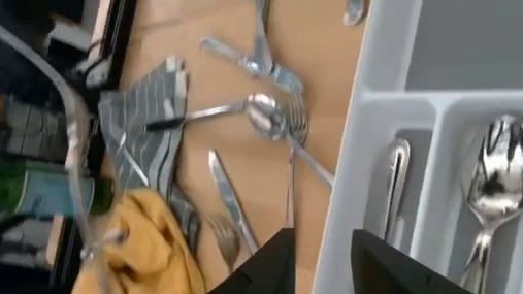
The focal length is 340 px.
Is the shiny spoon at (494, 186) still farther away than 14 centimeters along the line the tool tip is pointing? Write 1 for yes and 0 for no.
0
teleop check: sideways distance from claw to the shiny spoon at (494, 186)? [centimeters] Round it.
About 11 centimeters right, I think.
